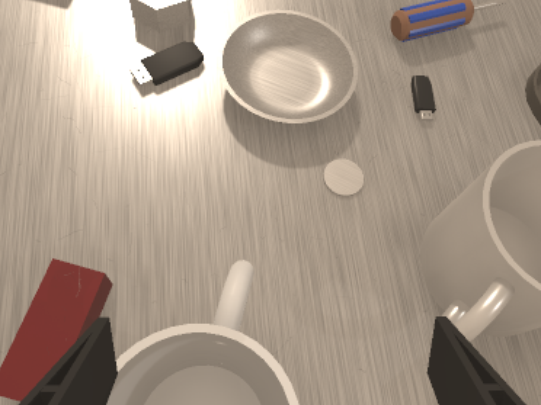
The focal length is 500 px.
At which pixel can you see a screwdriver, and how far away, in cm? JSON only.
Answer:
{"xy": [435, 16], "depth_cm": 34.9}

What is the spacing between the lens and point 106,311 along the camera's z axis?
26.3 cm

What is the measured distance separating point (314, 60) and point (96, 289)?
205mm

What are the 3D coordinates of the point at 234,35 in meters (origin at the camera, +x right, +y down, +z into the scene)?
(-0.023, -0.109, 0.328)

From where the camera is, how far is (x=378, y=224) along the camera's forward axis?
0.300 meters

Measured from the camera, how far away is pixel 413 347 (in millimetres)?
271

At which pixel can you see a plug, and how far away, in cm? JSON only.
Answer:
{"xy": [423, 96], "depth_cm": 33.6}

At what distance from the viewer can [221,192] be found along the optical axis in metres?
0.298

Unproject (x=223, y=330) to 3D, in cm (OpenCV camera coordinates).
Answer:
(-1.6, 4.3, 16.8)

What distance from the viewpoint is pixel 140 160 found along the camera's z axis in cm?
30.2

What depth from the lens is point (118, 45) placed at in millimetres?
335

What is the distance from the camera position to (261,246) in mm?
287

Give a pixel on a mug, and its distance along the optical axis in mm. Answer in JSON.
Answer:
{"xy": [201, 398], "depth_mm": 247}

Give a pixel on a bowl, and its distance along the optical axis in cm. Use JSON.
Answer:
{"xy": [287, 66], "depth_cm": 33.7}

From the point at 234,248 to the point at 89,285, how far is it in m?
0.079

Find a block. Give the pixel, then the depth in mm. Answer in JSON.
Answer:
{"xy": [51, 325], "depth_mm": 237}

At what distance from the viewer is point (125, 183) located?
295 mm

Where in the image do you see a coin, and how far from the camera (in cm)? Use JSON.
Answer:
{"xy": [343, 177], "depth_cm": 30.8}
